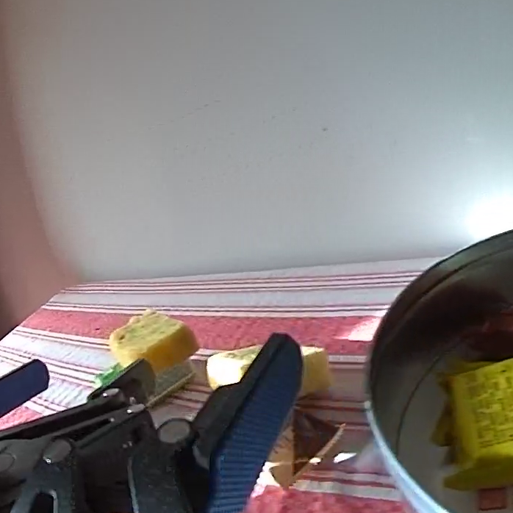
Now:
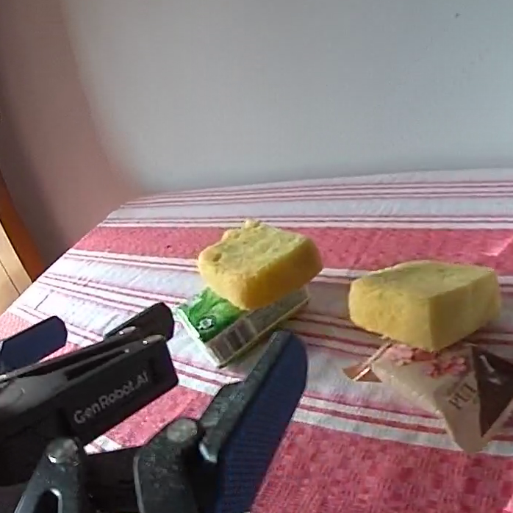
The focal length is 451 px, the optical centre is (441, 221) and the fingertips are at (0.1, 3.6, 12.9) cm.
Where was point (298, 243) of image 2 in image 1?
[178, 327]
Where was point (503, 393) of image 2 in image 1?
[315, 444]
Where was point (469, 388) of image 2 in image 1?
[286, 439]
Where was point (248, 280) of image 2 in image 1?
[139, 355]
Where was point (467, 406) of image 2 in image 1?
[283, 452]
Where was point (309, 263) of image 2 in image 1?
[187, 343]
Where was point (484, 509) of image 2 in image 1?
out of view
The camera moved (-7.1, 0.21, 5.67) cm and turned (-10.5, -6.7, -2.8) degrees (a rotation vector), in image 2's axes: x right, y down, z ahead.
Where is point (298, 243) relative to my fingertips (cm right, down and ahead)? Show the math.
Match in image 1: (178, 327)
Lens distortion: too large to triangulate
Depth ≈ 22.4 cm
Right of the camera ≈ -7.4 cm
Down from the camera ≈ 1.1 cm
Offset = (right, down, depth) - fingertips = (-7.4, 1.1, 22.4) - (0.1, 3.6, 12.9) = (-7.5, -2.5, 9.5) cm
Would the fingertips close on that exact spot? no
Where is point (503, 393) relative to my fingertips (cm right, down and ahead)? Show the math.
Match in image 1: (315, 444)
Lens distortion: too large to triangulate
Depth ≈ 17.7 cm
Right of the camera ≈ 2.6 cm
Down from the camera ≈ 7.1 cm
Offset = (right, down, depth) - fingertips = (2.6, 7.1, 17.7) - (0.1, 3.6, 12.9) = (2.5, 3.5, 4.8) cm
Would the fingertips close on that exact spot? no
